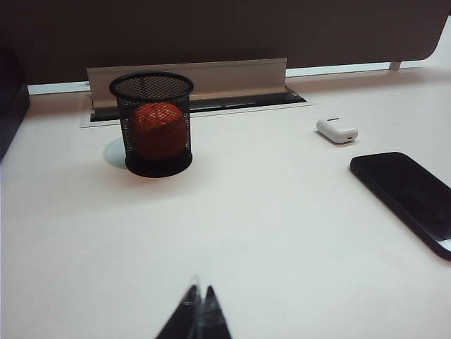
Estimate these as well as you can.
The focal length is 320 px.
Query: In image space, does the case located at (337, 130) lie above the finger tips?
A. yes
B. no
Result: A.
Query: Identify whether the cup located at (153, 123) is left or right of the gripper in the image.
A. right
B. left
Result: B.
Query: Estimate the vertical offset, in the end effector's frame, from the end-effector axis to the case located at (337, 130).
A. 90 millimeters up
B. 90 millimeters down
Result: B.
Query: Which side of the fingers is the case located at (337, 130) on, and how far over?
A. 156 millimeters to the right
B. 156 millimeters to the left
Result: A.
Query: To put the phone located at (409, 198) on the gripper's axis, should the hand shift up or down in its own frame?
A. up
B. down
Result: B.
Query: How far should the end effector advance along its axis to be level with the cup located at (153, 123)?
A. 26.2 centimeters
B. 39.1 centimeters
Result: A.
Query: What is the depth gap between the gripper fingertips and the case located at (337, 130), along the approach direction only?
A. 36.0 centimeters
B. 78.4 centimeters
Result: A.
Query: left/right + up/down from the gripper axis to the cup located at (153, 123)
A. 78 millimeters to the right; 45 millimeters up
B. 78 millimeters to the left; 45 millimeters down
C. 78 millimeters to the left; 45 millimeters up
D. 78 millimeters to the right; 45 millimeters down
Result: B.
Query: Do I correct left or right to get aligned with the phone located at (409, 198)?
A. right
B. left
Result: A.
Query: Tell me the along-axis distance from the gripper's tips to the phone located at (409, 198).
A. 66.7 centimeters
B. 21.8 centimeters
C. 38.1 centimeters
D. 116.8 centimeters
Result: B.
